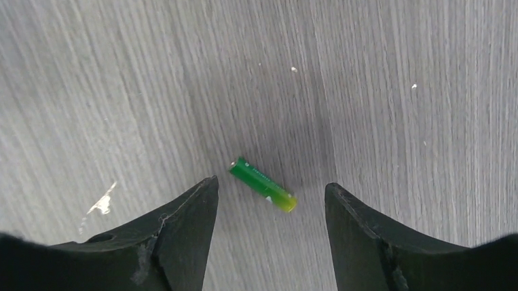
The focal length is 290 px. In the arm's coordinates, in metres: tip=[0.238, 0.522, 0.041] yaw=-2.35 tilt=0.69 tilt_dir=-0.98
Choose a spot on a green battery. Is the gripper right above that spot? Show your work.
Green battery: at (243, 169)
Going straight down, the gripper lands at: (265, 175)
Error right in the picture ≈ -0.013 m
Error up in the picture ≈ 0.004 m
Picture right, in the arm's axes = (cos(yaw), sin(yaw)) = (cos(-2.35), sin(-2.35)) = (-0.703, -0.711)
Picture up, in the arm's axes = (-sin(yaw), cos(yaw)) = (0.711, -0.703)
Move = error right × picture right + error up × picture up = -0.013 × (-0.703, -0.711) + 0.004 × (0.711, -0.703) = (0.012, 0.006) m
Goal = tip + move = (0.238, 0.522) + (0.012, 0.006) = (0.250, 0.528) m
Length of the move = √(0.012² + 0.006²) = 0.013 m
Lined up (within 0.02 m)? 0.013 < 0.02, so yes
